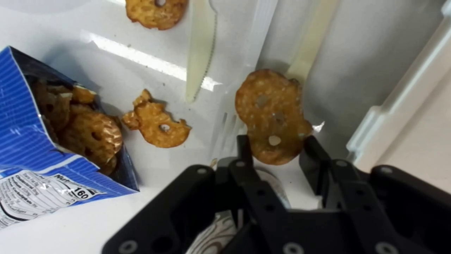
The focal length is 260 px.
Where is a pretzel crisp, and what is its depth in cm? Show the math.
Location: (267, 106)
Opposite edges: (261, 69), (286, 163)
Apparent size = √((286 − 261)² + (163 − 69)²) = 97 px
True size ≈ 6.1 cm
Distance = focal length × true size ÷ apparent size = 260 × 6.1 ÷ 97 = 16.4 cm
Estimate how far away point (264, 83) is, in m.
0.15
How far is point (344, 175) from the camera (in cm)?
11.8
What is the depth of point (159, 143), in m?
0.20
